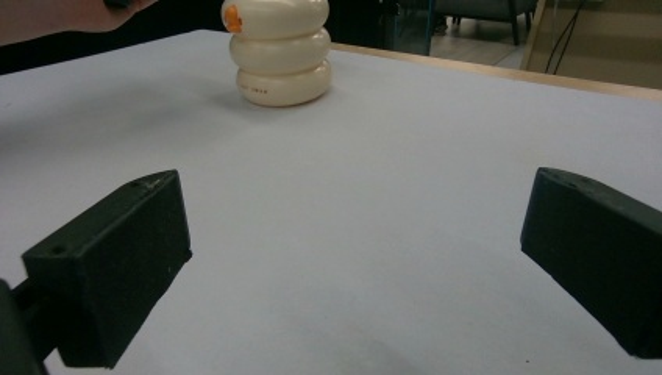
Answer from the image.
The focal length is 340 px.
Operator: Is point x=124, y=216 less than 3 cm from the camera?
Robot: Nope.
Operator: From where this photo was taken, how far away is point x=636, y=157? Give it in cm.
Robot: 23.7 cm.
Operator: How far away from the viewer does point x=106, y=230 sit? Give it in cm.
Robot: 6.1 cm.
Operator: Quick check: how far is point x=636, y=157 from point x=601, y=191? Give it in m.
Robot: 0.227 m.
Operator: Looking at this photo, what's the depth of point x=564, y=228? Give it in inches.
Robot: 3.1 in.
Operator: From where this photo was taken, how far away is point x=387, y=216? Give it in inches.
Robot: 8.1 in.
